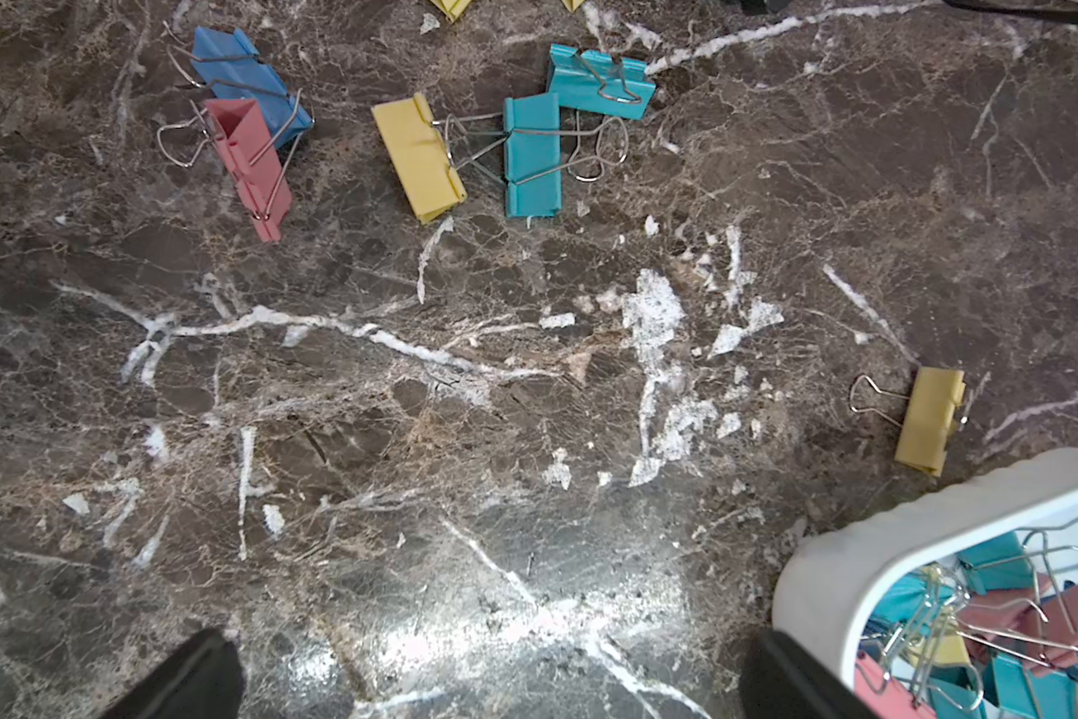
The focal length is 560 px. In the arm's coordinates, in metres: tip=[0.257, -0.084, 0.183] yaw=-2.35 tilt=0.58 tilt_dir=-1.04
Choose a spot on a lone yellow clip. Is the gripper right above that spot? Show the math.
Lone yellow clip: pixel (929, 423)
Where the gripper would land: (429, 492)
Offset right in the picture ≈ 0.260 m
Offset up in the picture ≈ 0.030 m
Picture right, in the arm's axes = (cos(yaw), sin(yaw)) = (cos(-2.35), sin(-2.35)) = (-0.703, -0.711)
Picture up, in the arm's axes = (-sin(yaw), cos(yaw)) = (0.711, -0.703)
Move = offset right × picture right + offset up × picture up = 0.260 × (-0.703, -0.711) + 0.030 × (0.711, -0.703) = (-0.161, -0.206) m
Target = tip + move = (0.257, -0.084) + (-0.161, -0.206) = (0.096, -0.290) m
Length of the move = √((-0.161)² + (-0.206)²) = 0.261 m
Lined up (within 0.02 m)? 0.261 ≥ 0.02, so no
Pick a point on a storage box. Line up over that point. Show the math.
Storage box: pixel (822, 580)
Where the gripper would land: (429, 492)
Offset right in the picture ≈ 0.177 m
Offset up in the picture ≈ -0.036 m
Picture right, in the arm's axes = (cos(yaw), sin(yaw)) = (cos(-2.35), sin(-2.35)) = (-0.703, -0.711)
Picture up, in the arm's axes = (-sin(yaw), cos(yaw)) = (0.711, -0.703)
Move = offset right × picture right + offset up × picture up = 0.177 × (-0.703, -0.711) + (-0.036) × (0.711, -0.703) = (-0.150, -0.101) m
Target = tip + move = (0.257, -0.084) + (-0.150, -0.101) = (0.107, -0.185) m
Length of the move = √((-0.150)² + (-0.101)²) = 0.181 m
Lined up to begin with (within 0.02 m)? 0.181 ≥ 0.02, so no
